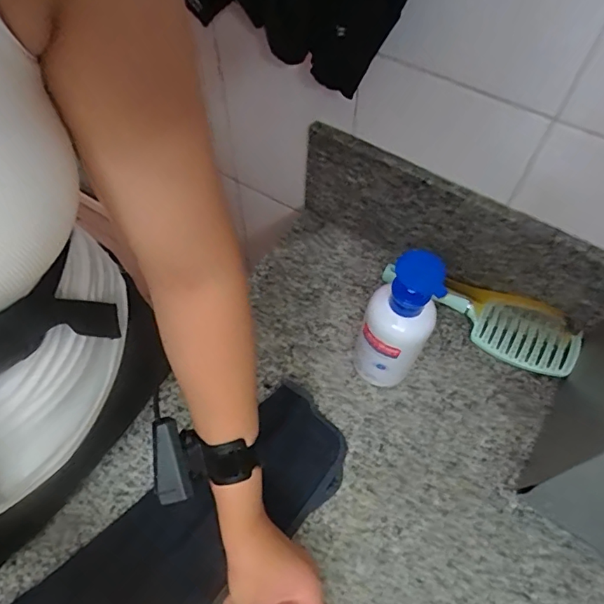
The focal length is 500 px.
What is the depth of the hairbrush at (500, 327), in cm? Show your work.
Opposite edges: (434, 300), (580, 349)
Physical size across the view: about 19.7 cm
Size in the image = sqrt((580 - 434)^2 + (349 - 300)^2) = 154 px
Distance from the camera = focal length * physical size / size in the image = 500 * 19.7 / 154 = 64.0 cm
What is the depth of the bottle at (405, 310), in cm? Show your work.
Opposite edges: (432, 253), (368, 382)
Physical size across the view: about 15.3 cm
Size in the image = sqrt((432 - 368)^2 + (382 - 253)^2) = 144 px
Distance from the camera = focal length * physical size / size in the image = 500 * 15.3 / 144 = 53.1 cm
